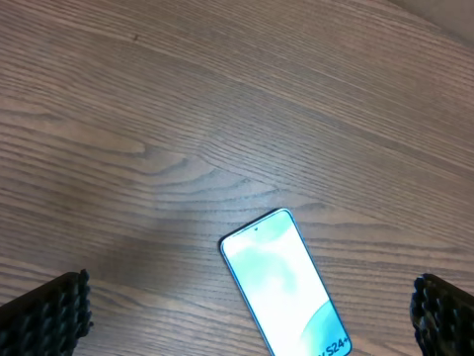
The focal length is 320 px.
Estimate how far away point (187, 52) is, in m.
0.307
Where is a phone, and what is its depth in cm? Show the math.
Location: (265, 252)
Opposite edges: (250, 311), (320, 278)
Span in the image = √((320 - 250)² + (311 - 278)²) = 77 px
Physical span ≈ 7.3 cm
Depth = focal length × physical span / span in the image = 320 × 7.3 / 77 = 30.3 cm
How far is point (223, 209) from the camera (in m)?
0.301
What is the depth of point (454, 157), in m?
0.375
